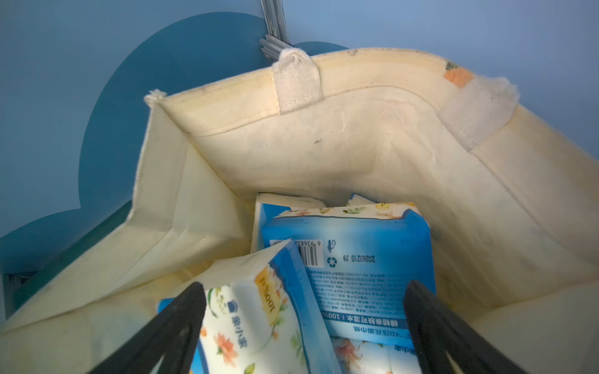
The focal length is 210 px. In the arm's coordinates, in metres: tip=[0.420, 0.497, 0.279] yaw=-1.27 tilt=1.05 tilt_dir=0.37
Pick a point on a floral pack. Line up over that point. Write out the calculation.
Floral pack: at (253, 323)
Spot straight below the gripper: (310, 308)
Offset right in the picture ~ -0.028 m
Offset up in the picture ~ -0.008 m
Picture right, in the arm's axes = (cos(yaw), sin(yaw)) = (cos(-1.27), sin(-1.27)) = (0.296, -0.955)
Picture up, in the arm's axes = (-sin(yaw), cos(yaw)) = (0.955, 0.296)
Move = offset right * picture right + offset up * picture up = -0.028 * (0.296, -0.955) + (-0.008) * (0.955, 0.296) = (-0.016, 0.024) m
Target = tip + move = (0.420, 0.497) + (-0.016, 0.024) = (0.404, 0.521) m
Length of the move = sqrt((-0.016)**2 + 0.024**2) = 0.029 m
Already lined up (within 0.02 m)? 0.029 >= 0.02, so no
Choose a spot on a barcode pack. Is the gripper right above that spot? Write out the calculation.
Barcode pack: at (350, 259)
Spot straight below the gripper: (310, 308)
Offset right in the picture ~ 0.030 m
Offset up in the picture ~ 0.029 m
Picture right, in the arm's axes = (cos(yaw), sin(yaw)) = (cos(-1.27), sin(-1.27)) = (0.296, -0.955)
Picture up, in the arm's axes = (-sin(yaw), cos(yaw)) = (0.955, 0.296)
Move = offset right * picture right + offset up * picture up = 0.030 * (0.296, -0.955) + 0.029 * (0.955, 0.296) = (0.037, -0.020) m
Target = tip + move = (0.420, 0.497) + (0.037, -0.020) = (0.457, 0.477) m
Length of the move = sqrt(0.037**2 + (-0.020)**2) = 0.042 m
Lined up (within 0.02 m)? 0.042 >= 0.02, so no
